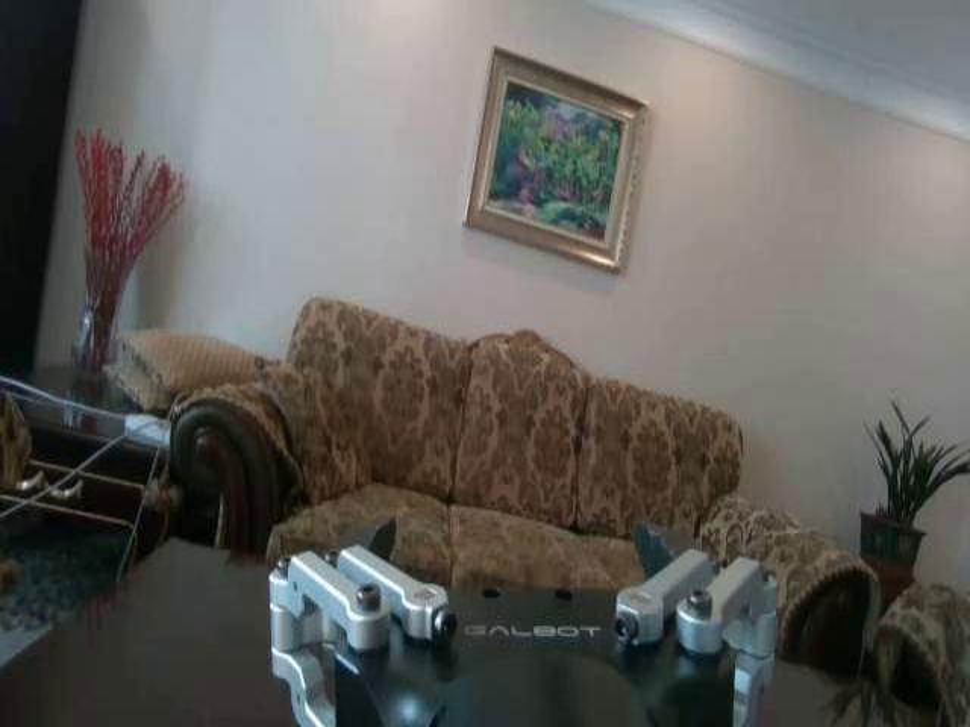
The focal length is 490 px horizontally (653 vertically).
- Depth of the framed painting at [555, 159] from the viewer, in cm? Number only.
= 239
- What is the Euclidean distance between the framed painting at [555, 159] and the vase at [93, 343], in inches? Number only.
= 82
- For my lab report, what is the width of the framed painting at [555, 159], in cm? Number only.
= 81
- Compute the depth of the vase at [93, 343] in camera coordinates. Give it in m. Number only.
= 1.97
